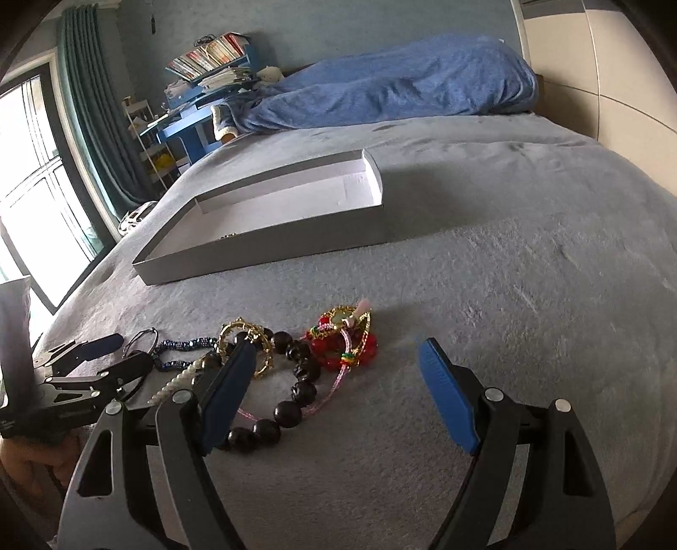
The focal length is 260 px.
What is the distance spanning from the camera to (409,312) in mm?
158

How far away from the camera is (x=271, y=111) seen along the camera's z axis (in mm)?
923

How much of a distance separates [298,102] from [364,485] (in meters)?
1.172

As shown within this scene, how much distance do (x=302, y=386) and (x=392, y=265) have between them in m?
0.115

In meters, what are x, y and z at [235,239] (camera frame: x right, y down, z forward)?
(-0.087, -0.033, 0.216)

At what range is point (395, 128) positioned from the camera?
1.941 feet

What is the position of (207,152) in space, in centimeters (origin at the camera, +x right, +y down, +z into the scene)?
(-103.6, -101.8, 175.5)

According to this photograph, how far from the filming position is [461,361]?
122 mm

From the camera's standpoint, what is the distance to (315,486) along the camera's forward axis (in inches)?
3.53

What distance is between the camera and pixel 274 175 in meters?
0.364

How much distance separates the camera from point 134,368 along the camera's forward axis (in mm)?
149

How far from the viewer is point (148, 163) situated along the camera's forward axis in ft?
5.364

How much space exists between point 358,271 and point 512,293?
11.6 centimetres

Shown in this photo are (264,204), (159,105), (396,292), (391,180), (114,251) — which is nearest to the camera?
(396,292)

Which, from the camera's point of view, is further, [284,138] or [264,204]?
[284,138]

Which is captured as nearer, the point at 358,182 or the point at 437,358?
the point at 437,358

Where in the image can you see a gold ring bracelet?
[253, 334]

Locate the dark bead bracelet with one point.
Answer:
(292, 380)

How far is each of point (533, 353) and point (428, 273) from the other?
0.308 ft
